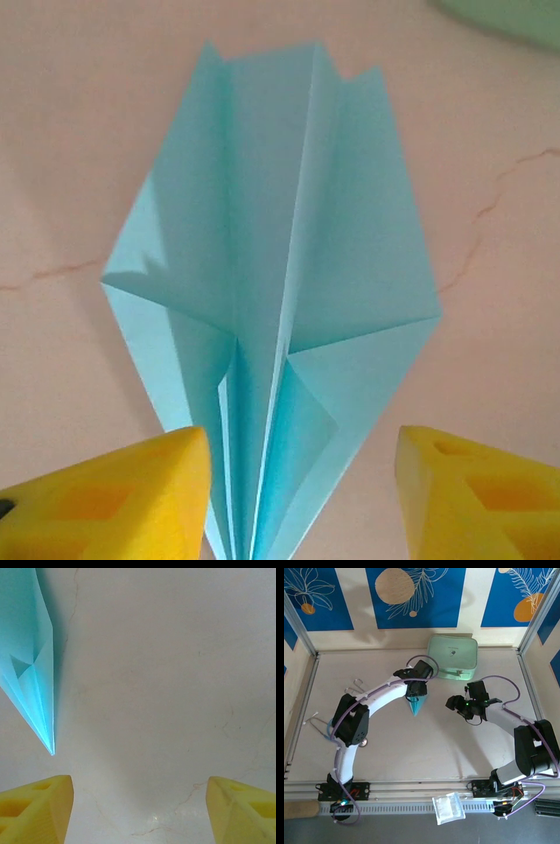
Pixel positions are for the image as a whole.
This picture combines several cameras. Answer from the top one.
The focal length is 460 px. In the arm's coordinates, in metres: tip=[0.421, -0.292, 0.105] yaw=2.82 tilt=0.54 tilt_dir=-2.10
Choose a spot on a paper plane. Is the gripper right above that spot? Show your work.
Paper plane: pixel (277, 257)
Spot straight below the gripper: (280, 399)
Error right in the image ≈ 0.000 m
Error up in the image ≈ 0.047 m
Image right, in the arm's axes = (cos(yaw), sin(yaw)) = (cos(2.82), sin(2.82)) = (-0.949, 0.316)
Image up, in the arm's axes = (-sin(yaw), cos(yaw)) = (-0.316, -0.949)
Move = error right × image right + error up × image up = 0.000 × (-0.949, 0.316) + 0.047 × (-0.316, -0.949) = (-0.015, -0.045) m
Goal = tip + move = (0.421, -0.292) + (-0.015, -0.045) = (0.406, -0.337) m
Distance to move = √((-0.015)² + (-0.045)²) = 0.047 m
Lined up (within 0.02 m)? 0.047 ≥ 0.02, so no
